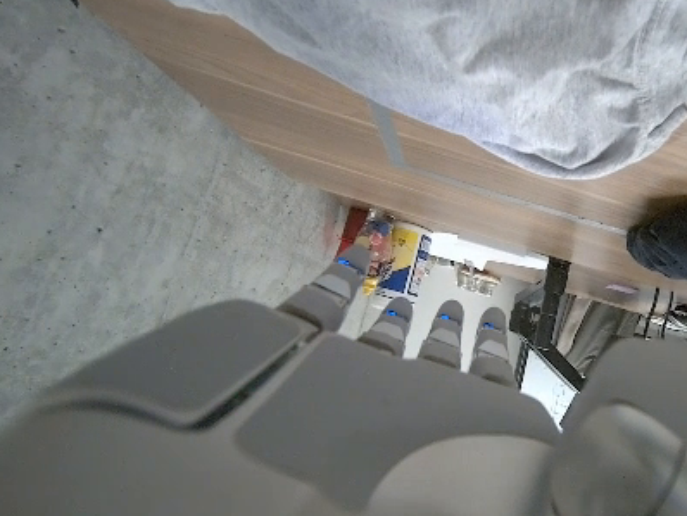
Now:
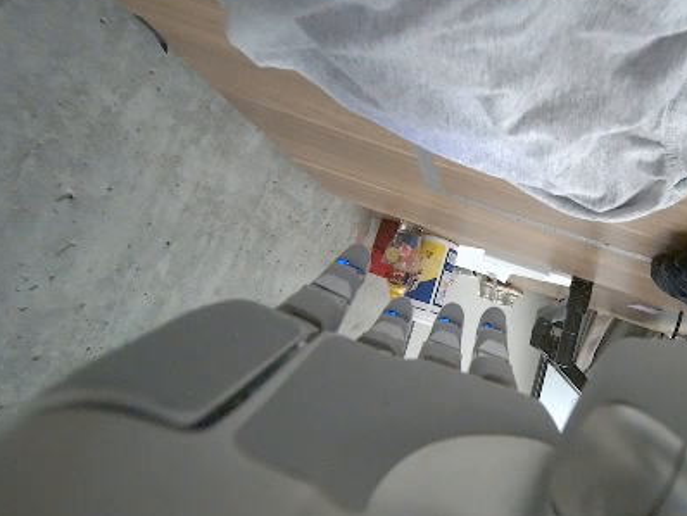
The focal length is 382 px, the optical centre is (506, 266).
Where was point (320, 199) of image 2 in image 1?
[279, 184]
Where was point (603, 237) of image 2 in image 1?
[578, 209]
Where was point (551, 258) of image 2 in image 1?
[527, 237]
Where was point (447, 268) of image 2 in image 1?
[422, 256]
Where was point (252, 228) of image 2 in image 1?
[202, 215]
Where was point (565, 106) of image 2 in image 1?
[526, 37]
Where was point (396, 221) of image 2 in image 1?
[365, 208]
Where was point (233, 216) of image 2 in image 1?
[179, 201]
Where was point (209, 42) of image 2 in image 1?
out of view
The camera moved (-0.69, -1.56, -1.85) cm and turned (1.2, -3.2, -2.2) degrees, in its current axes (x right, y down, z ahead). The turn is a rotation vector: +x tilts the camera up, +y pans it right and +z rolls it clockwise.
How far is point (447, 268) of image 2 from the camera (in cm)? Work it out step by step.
Same point in image 1: (422, 256)
Lens distortion: small
Without the rotation = (422, 256) rotated by (-1.2, 3.2, 2.2) degrees = (444, 261)
Shift in y = 261 - 268 = -7 px, too small to triangulate
Depth by eye ≈ 99.9 cm
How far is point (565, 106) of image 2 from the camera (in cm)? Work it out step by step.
Same point in image 1: (526, 37)
Lens distortion: small, but non-square pixels can throw off triangulation
Depth by eye ≈ 18.4 cm
